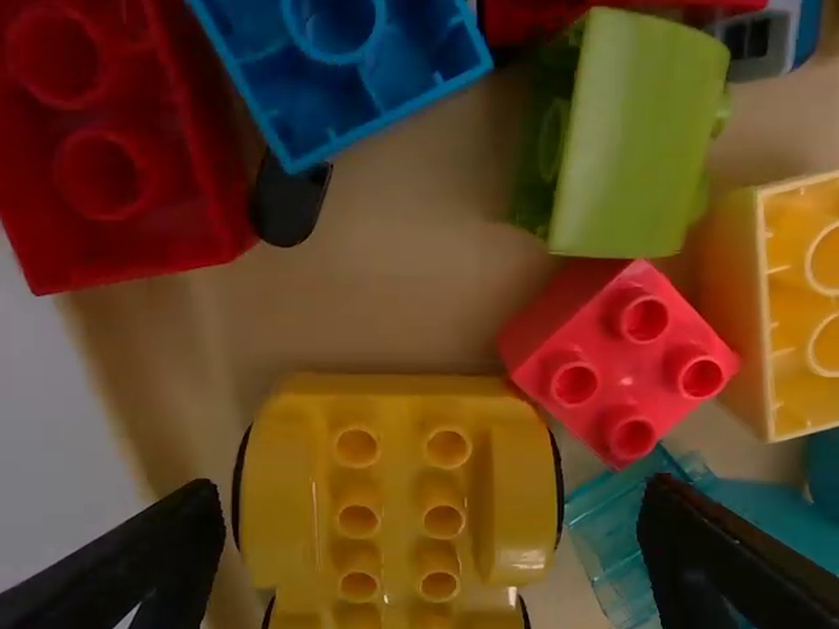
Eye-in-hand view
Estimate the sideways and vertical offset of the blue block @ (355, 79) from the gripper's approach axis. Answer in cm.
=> 1.1 centimetres to the left and 7.1 centimetres up
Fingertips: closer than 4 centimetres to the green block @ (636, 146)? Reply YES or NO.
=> NO
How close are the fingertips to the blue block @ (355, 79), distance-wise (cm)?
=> approximately 7.3 centimetres
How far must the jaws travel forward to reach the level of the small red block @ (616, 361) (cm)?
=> approximately 1.1 centimetres
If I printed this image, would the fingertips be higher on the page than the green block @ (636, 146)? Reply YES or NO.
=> NO
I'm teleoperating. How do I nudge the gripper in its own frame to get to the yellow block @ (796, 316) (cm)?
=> 6.8 centimetres to the right, 3.1 centimetres up and 1.6 centimetres forward
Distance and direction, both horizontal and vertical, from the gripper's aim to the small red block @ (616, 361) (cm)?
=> 3.4 centimetres to the right and 2.4 centimetres up
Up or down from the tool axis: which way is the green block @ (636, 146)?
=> up
